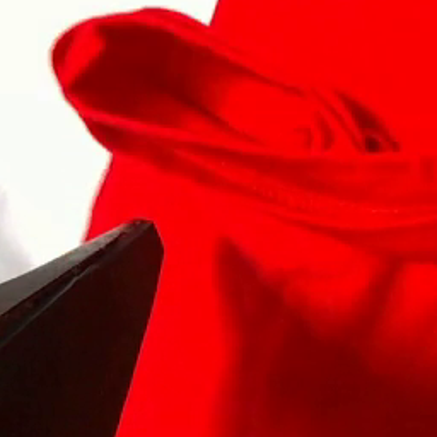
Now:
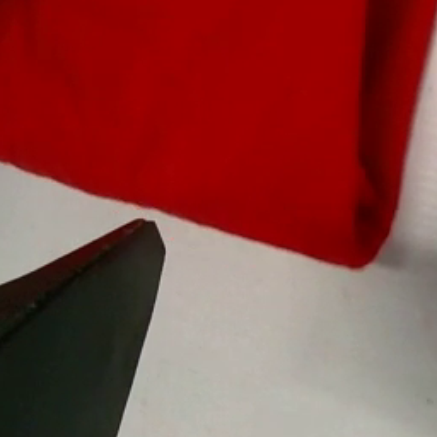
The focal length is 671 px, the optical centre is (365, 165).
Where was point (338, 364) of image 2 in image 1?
out of view
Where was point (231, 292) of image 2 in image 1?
out of view
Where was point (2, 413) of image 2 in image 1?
on the gripper
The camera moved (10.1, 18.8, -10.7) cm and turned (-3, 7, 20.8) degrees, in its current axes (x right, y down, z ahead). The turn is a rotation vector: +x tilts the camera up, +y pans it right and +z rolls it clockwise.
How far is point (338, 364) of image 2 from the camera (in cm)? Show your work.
In image 1: out of view, so can't triangulate
Depth by eye ≈ 27.3 cm
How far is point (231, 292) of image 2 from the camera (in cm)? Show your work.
In image 1: out of view, so can't triangulate
Depth by eye ≈ 29.0 cm
